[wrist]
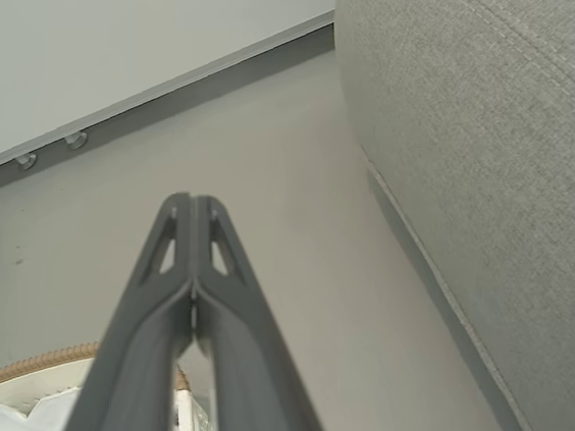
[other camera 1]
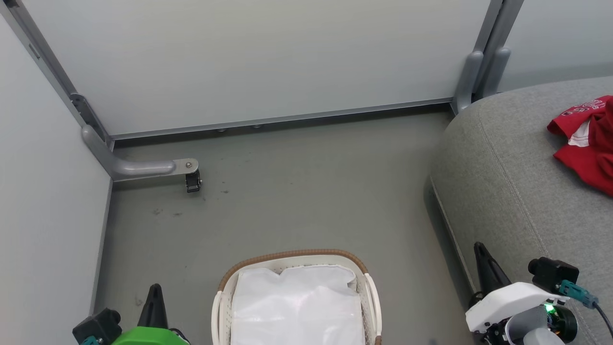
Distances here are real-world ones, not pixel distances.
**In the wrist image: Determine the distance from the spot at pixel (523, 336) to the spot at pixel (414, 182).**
119 mm

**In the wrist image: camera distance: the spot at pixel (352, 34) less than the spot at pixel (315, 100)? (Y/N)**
Y

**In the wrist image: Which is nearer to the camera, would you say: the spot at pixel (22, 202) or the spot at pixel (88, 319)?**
the spot at pixel (88, 319)

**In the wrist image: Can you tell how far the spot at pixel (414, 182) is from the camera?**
364 mm

